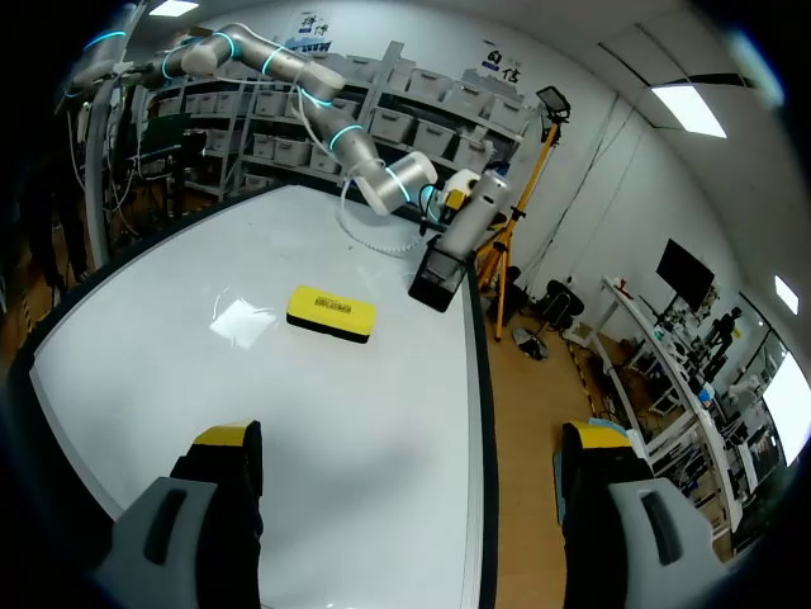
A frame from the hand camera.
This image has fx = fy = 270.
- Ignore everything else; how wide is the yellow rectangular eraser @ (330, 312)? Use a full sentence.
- Width-wise, the yellow rectangular eraser @ (330, 312) comes in at 4.8 cm.
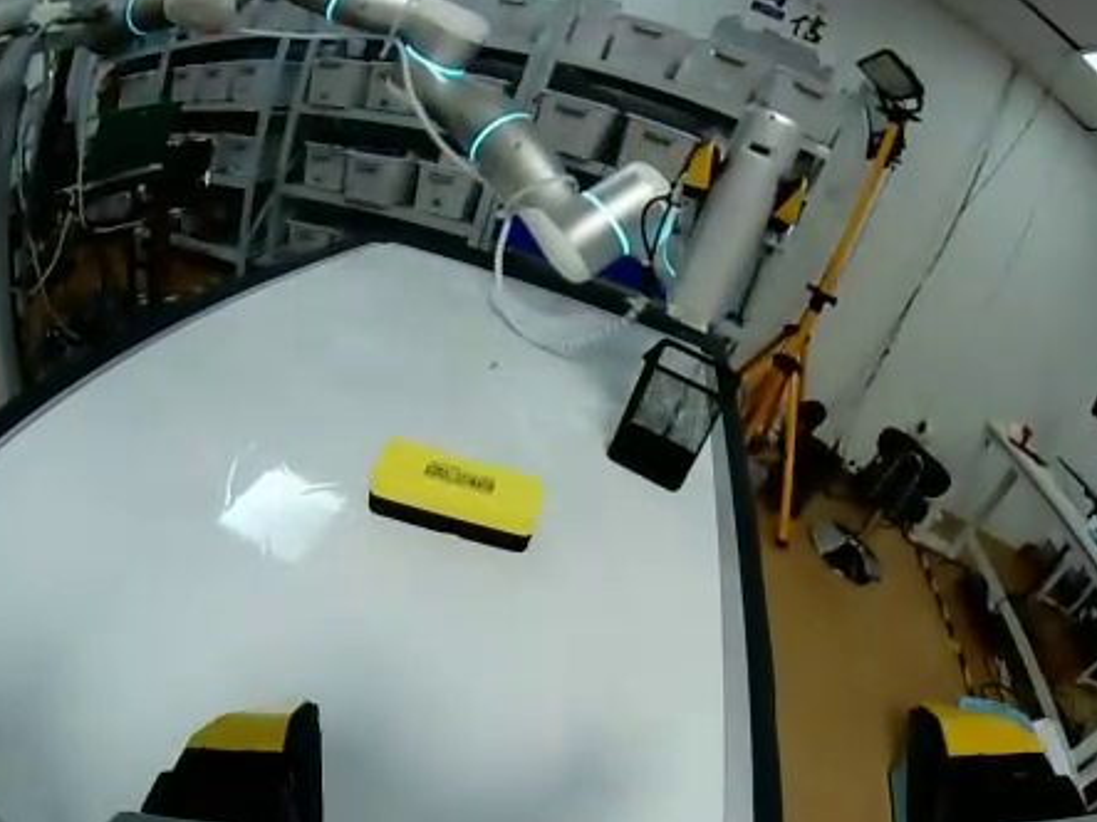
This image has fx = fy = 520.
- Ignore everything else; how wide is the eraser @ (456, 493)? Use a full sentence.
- Width-wise, the eraser @ (456, 493) comes in at 4.6 cm.
